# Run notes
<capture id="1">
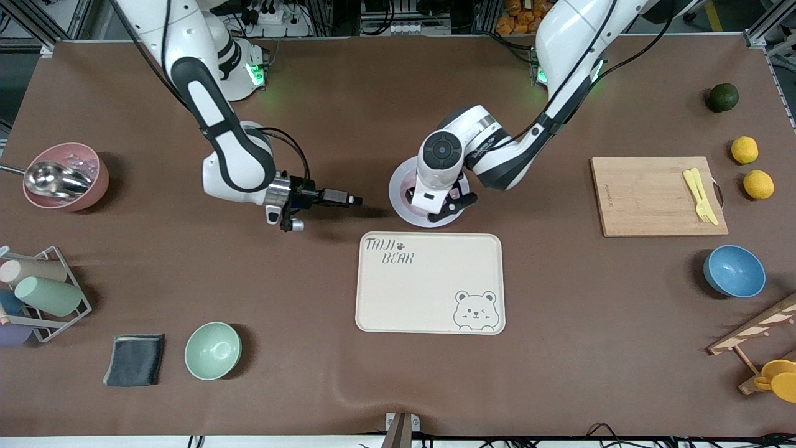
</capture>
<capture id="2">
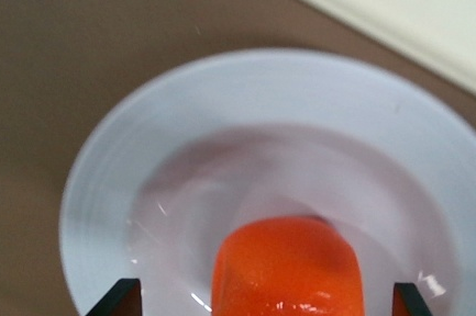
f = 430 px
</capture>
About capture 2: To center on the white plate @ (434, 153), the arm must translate right.
